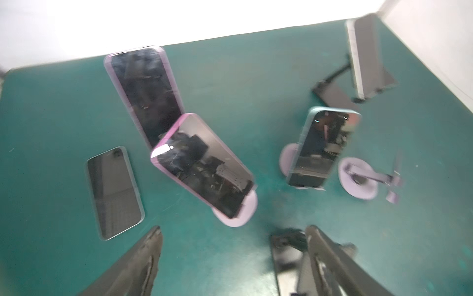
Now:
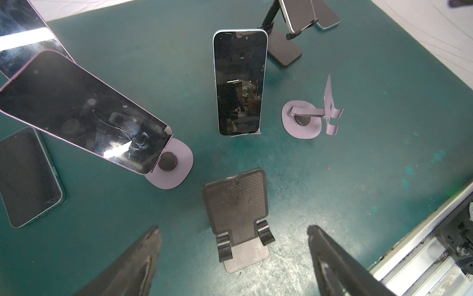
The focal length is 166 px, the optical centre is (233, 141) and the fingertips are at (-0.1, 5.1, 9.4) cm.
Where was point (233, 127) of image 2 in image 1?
[300, 180]
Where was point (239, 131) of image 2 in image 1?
[303, 184]
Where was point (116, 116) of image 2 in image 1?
[220, 167]
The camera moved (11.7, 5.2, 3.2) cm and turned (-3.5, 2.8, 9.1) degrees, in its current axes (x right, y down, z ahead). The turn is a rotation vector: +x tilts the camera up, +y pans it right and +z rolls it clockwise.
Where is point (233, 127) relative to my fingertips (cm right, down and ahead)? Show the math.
Same point in image 1: (300, 180)
Lens distortion: small
Corrected for the turn = (300, 180) rotated by (3.5, -2.8, -9.1) degrees = (294, 159)
Disparity in x = 294 - 233 = 61 px
Pixels from centre = 294 - 233 = 61 px
Depth = (focal length × move right - pixels from centre × move ahead) / disparity = (166 × 11.7 - 61 × 3.2) / 61 = (1942.2 - 195.2) / 61 = 1747 / 61 = 28.6 cm
Right of the camera = (x - centre x) × depth / focal length = (233 - 233) × 28.6 / 166 = 0.0 cm
Down from the camera = (y - centre y) × depth / focal length = (127 - 141) × 28.6 / 166 = -2.4 cm
Offset = (right, down, depth) - fingertips = (0.0, -2.4, 28.6) - (-0.1, 5.1, 9.4) = (0.1, -7.5, 19.2) cm
Would closing now pinch that exact spot? no
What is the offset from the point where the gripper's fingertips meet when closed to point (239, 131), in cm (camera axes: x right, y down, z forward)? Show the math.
Same point in image 1: (303, 184)
Lens distortion: small
Corrected for the turn = (303, 184) rotated by (3.5, -2.8, -9.1) degrees = (298, 162)
Disparity in x = 298 - 239 = 59 px
Pixels from centre = 298 - 233 = 65 px
Depth = (focal length × move right - pixels from centre × move ahead) / disparity = (166 × 11.7 - 65 × 3.2) / 59 = (1942.2 - 208) / 59 = 1734.2 / 59 = 29.4 cm
Right of the camera = (x - centre x) × depth / focal length = (239 - 233) × 29.4 / 166 = 1.1 cm
Down from the camera = (y - centre y) × depth / focal length = (131 - 141) × 29.4 / 166 = -1.8 cm
Offset = (right, down, depth) - fingertips = (1.1, -1.8, 29.4) - (-0.1, 5.1, 9.4) = (1.2, -6.9, 20.0) cm
Would closing now pinch that exact spot? no
